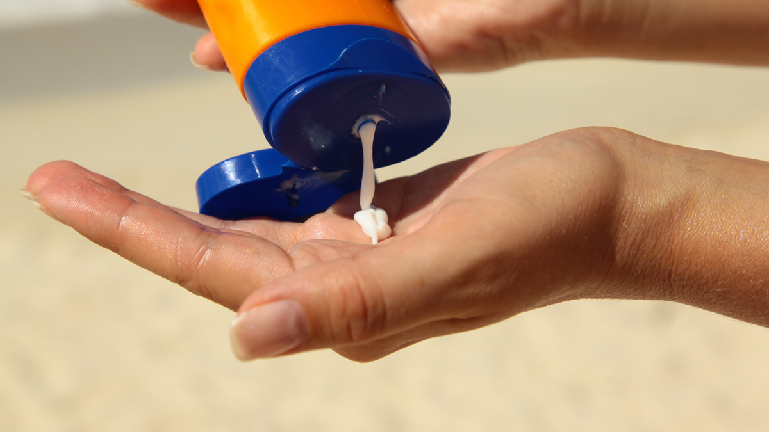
Measured point to point, the spot at pixel [281, 19] and the dollop of cream located at [368, 184] are 5.3cm apart.
Comparing how far the blue bottle lid located at [343, 94] and the spot at pixel [482, 223] are from the camera, the nearer is the spot at pixel [482, 223].
The real-world distance between the blue bottle lid located at [343, 94] and the spot at pixel [482, 223] is approximately 5.6cm.
